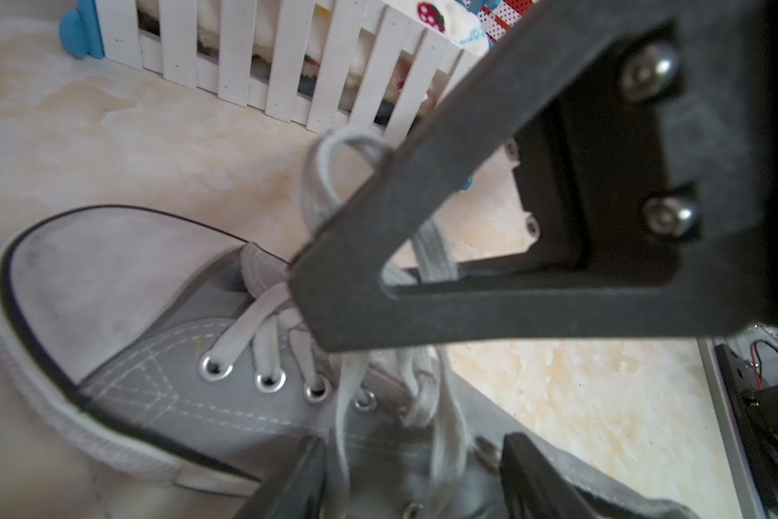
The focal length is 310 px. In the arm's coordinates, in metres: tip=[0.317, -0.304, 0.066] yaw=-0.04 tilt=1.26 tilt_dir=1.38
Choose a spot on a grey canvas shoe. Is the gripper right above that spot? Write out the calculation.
Grey canvas shoe: at (160, 351)
Where the gripper would land: (411, 452)
Offset right in the image ~ -0.077 m
Offset up in the image ~ 0.020 m
Image right, in the arm's axes = (cos(yaw), sin(yaw)) = (cos(-0.04), sin(-0.04)) = (0.999, -0.040)
Image up, in the arm's axes = (-sin(yaw), cos(yaw)) = (0.040, 0.999)
Move = offset right * image right + offset up * image up = -0.077 * (0.999, -0.040) + 0.020 * (0.040, 0.999) = (-0.076, 0.023) m
New position = tip + move = (0.317, -0.304) + (-0.076, 0.023) = (0.241, -0.281) m
Distance to move = sqrt((-0.076)**2 + 0.023**2) = 0.079 m
Lined up (within 0.02 m)? 0.079 >= 0.02, so no
